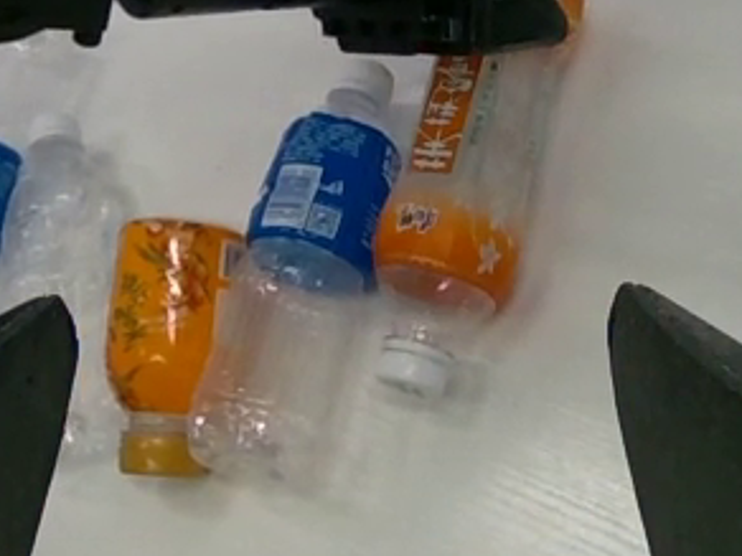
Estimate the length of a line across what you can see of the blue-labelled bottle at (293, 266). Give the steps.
Actual span ~ 6.3 cm
Edge pixels: (248, 253), (372, 290)
Span in pixels = sqrt((372 - 248)**2 + (290 - 253)**2) = 129 px
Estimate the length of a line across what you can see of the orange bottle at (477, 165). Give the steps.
Actual span ~ 5.4 cm
Edge pixels: (412, 149), (532, 180)
Span in pixels = sqrt((532 - 412)**2 + (180 - 149)**2) = 124 px
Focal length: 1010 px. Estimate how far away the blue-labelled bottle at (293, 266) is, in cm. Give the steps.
Depth = focal length * actual span / span in pixels = 1010 * 6.3 / 129 = 49.3 cm
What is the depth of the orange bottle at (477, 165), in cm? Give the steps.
Depth = focal length * actual span / span in pixels = 1010 * 5.4 / 124 = 44.0 cm
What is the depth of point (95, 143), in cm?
63.0
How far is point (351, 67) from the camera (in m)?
0.566
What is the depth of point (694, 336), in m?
0.119
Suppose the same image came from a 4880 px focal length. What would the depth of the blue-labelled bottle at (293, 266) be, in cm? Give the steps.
Depth = focal length * actual span / span in pixels = 4880 * 6.3 / 129 = 238.3 cm
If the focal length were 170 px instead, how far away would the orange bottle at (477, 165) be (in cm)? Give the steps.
Depth = focal length * actual span / span in pixels = 170 * 5.4 / 124 = 7.4 cm
